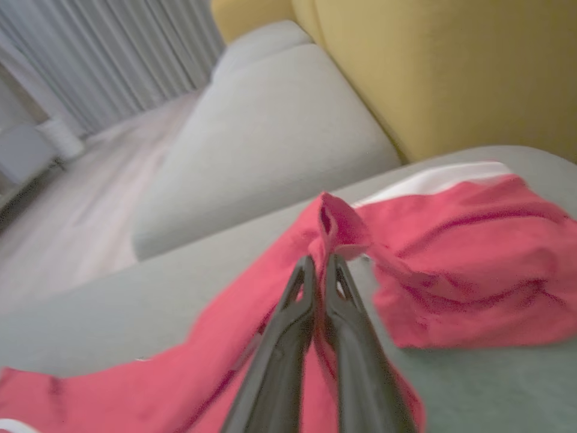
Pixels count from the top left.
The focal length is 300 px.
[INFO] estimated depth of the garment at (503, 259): 16cm
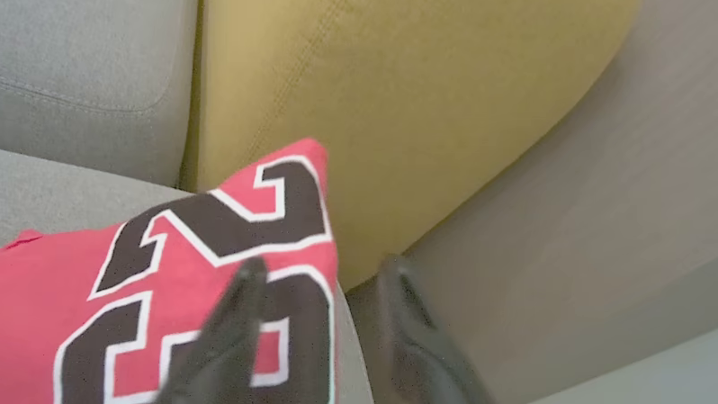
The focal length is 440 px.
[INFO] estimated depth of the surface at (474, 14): 35cm
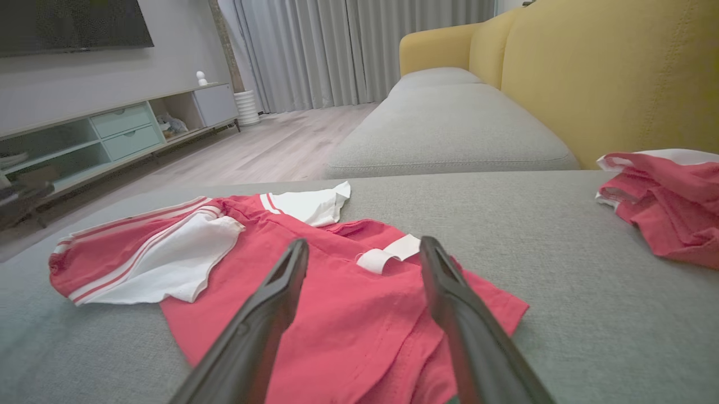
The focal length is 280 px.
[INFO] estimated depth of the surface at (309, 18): 317cm
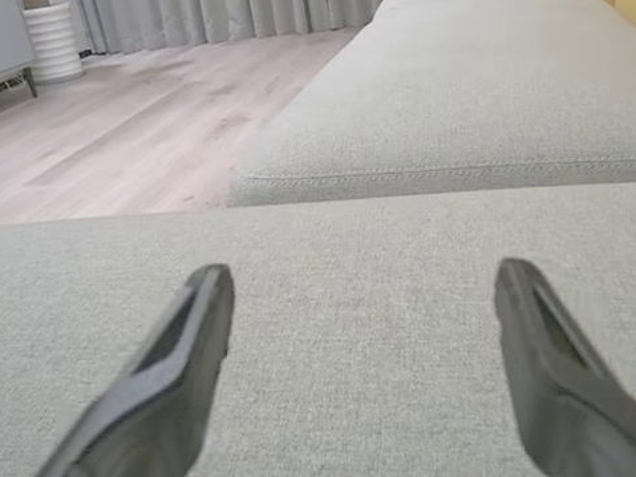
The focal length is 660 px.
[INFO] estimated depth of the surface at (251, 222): 46cm
